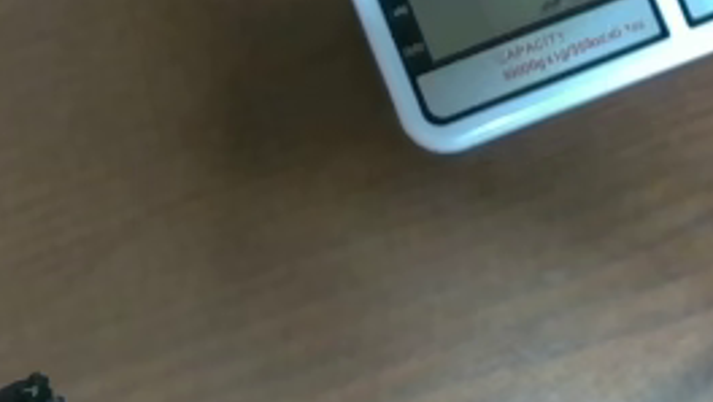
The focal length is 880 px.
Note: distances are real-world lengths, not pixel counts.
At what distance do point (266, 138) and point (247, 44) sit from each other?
0.087ft

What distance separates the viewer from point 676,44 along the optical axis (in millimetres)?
219

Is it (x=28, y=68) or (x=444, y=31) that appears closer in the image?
(x=444, y=31)

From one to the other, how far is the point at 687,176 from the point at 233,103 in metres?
0.123

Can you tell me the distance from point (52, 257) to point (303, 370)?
0.071 meters

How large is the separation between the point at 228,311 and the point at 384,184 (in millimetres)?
51

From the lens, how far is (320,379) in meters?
0.230

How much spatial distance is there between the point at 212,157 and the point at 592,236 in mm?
102

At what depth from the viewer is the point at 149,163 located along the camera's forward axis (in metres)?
0.239

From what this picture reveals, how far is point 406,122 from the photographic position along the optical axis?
22.0cm

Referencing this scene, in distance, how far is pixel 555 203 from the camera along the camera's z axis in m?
0.229

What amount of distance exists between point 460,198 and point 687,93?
2.70 inches

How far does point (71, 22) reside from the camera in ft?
0.807

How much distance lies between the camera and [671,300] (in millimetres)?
223

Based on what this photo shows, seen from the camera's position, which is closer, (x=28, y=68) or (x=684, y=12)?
(x=684, y=12)

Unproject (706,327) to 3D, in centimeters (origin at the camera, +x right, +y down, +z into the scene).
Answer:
(9.1, 3.3, 22.2)

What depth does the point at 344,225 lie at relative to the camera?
0.233 meters

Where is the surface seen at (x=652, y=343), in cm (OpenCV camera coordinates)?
(7.7, 3.7, 22.3)

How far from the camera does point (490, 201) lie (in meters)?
0.230

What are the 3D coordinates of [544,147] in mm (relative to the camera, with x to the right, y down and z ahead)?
(50, -14, 230)

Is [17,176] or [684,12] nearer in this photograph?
[684,12]
